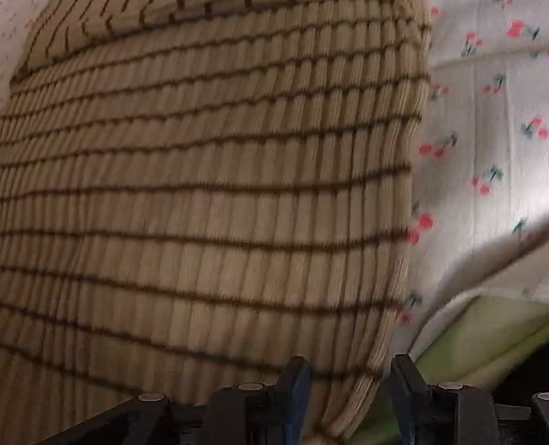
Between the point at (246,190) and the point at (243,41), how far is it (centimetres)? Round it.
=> 11
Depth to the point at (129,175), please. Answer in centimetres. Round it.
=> 26
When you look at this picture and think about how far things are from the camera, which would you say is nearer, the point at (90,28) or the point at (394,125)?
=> point at (394,125)
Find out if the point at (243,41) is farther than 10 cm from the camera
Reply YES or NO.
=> YES
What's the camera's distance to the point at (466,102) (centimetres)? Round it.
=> 20
